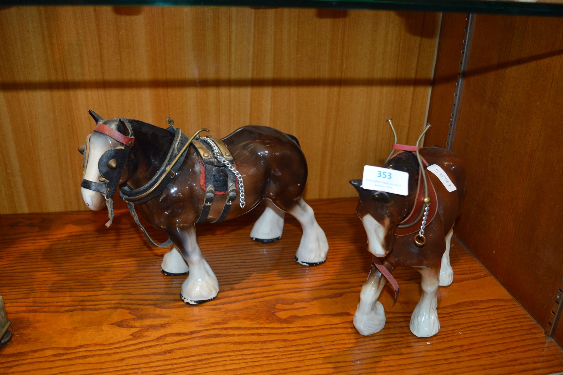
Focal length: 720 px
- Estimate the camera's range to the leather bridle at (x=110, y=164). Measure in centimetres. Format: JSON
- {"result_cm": 66}
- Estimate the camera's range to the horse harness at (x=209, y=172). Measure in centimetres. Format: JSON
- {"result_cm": 73}
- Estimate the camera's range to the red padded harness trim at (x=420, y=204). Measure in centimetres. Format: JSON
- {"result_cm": 64}
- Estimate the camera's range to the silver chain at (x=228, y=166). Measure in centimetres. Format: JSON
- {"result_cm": 73}
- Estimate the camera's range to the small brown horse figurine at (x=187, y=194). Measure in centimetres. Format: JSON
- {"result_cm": 72}
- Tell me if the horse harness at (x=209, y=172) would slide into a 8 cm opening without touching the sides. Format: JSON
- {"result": false}
